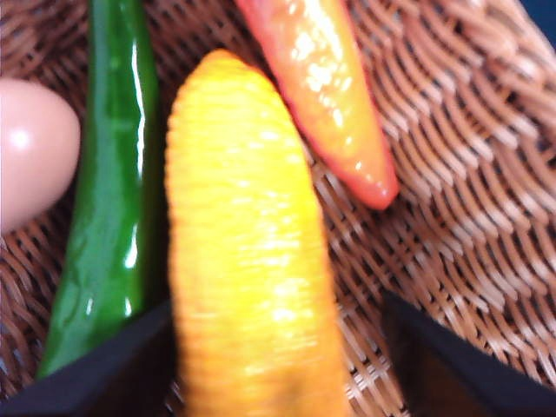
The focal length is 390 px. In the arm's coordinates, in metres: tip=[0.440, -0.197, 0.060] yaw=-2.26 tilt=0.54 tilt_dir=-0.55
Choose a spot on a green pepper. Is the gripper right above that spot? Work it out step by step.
Green pepper: at (109, 192)
Going straight down, the gripper lands at: (287, 303)
Offset right in the image ≈ -0.052 m
Offset up in the image ≈ 0.033 m
Image right, in the arm's axes = (cos(yaw), sin(yaw)) = (cos(-2.26), sin(-2.26)) = (-0.636, -0.772)
Image up, in the arm's axes = (-sin(yaw), cos(yaw)) = (0.772, -0.636)
Move = offset right · image right + offset up · image up = -0.052 · (-0.636, -0.772) + 0.033 · (0.772, -0.636) = (0.059, 0.019) m
New position = tip + move = (0.440, -0.197) + (0.059, 0.019) = (0.499, -0.178) m
Length of the move = √(0.059² + 0.019²) = 0.062 m
Lined up (within 0.02 m)? 0.062 ≥ 0.02, so no
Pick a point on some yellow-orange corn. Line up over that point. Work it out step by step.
Yellow-orange corn: at (248, 261)
Going straight down, the gripper lands at: (287, 303)
Offset right in the image ≈ -0.007 m
Offset up in the image ≈ 0.012 m
Image right, in the arm's axes = (cos(yaw), sin(yaw)) = (cos(-2.26), sin(-2.26)) = (-0.636, -0.772)
Image up, in the arm's axes = (-sin(yaw), cos(yaw)) = (0.772, -0.636)
Move = offset right · image right + offset up · image up = -0.007 · (-0.636, -0.772) + 0.012 · (0.772, -0.636) = (0.014, -0.002) m
New position = tip + move = (0.440, -0.197) + (0.014, -0.002) = (0.454, -0.199) m
Length of the move = √(0.014² + (-0.002)²) = 0.014 m
Already lined up (within 0.02 m)? 0.014 < 0.02, so yes
